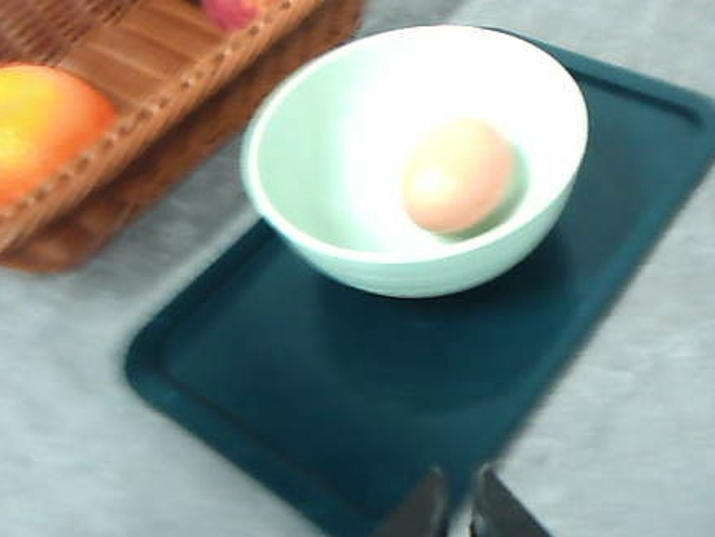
If the egg @ [460, 168] were tagged 'small' and the bowl @ [331, 139] tagged 'large', would the tags be wrong?
Answer: no
If the camera can't move and both are equally far away, which of the egg @ [460, 168] or the bowl @ [331, 139] would need a more telephoto setting to fill the picture?
Answer: the egg
